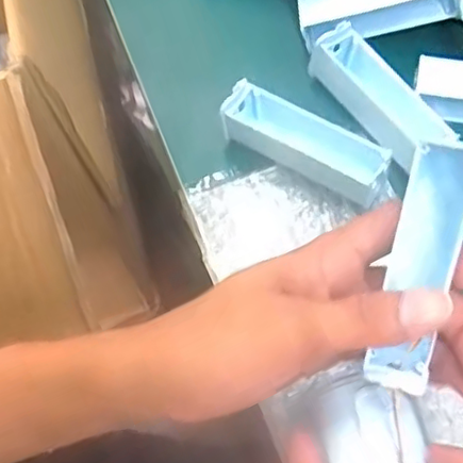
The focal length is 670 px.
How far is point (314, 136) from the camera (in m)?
0.39
